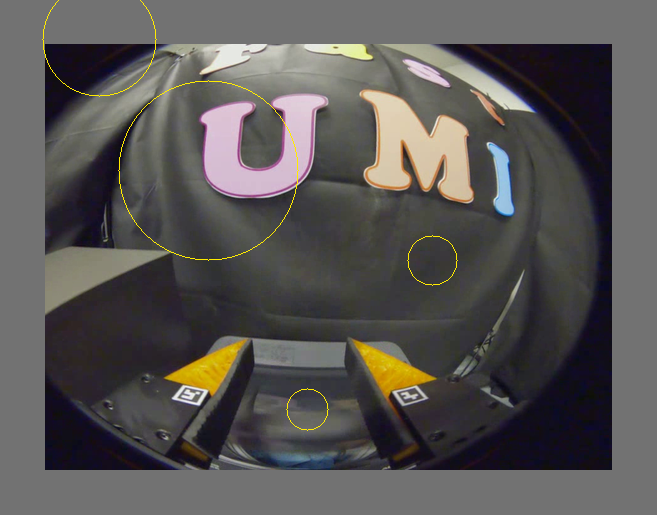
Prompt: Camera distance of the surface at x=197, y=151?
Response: 352 mm.

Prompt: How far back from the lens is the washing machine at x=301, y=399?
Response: 228 mm.

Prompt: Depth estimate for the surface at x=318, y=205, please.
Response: 407 mm.

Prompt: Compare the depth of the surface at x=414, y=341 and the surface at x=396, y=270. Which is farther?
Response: The surface at x=414, y=341.

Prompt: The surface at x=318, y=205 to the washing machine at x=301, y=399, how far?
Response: 404 mm.

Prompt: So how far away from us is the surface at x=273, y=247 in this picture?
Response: 442 mm.

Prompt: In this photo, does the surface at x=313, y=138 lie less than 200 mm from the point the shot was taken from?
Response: No.

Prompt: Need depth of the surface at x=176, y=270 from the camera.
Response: 444 mm.

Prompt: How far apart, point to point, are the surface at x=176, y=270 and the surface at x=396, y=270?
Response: 578 mm.

